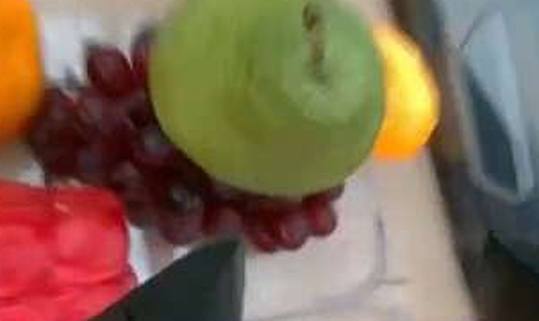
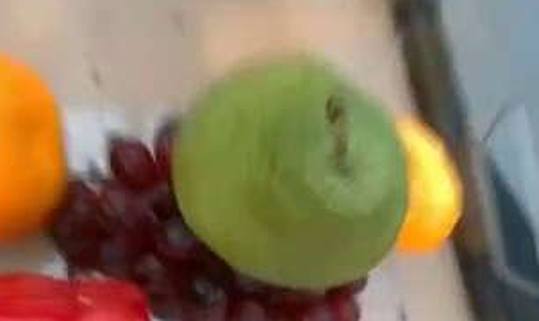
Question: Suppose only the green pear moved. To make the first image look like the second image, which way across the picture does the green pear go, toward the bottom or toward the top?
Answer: toward the bottom

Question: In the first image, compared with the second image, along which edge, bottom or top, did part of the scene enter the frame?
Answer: bottom

